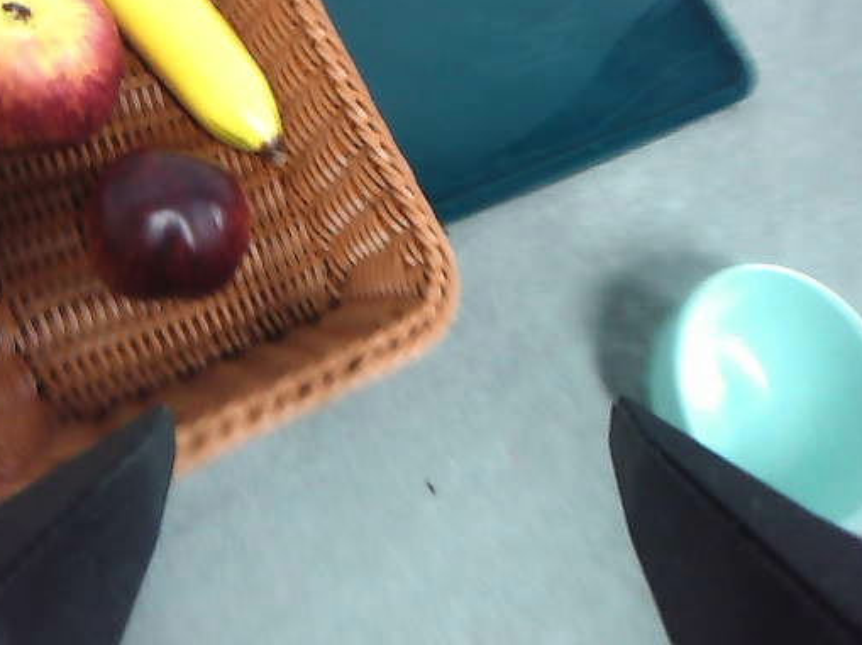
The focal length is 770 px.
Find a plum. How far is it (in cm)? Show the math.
Pixel: (166, 212)
Edge pixels: (87, 223), (249, 223)
Apparent size = 249 - 87 = 162 px
Actual size ~ 5.8 cm
Distance = focal length * actual size / apparent size = 770 * 5.8 / 162 = 27.6 cm
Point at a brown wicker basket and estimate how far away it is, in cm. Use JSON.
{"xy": [16, 361], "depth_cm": 29.7}
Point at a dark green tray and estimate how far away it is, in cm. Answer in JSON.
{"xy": [530, 43], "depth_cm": 44.4}
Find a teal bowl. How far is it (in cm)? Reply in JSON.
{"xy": [768, 369], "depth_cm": 41.4}
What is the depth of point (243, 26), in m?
0.362
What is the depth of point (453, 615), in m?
0.325
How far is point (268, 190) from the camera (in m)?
0.356
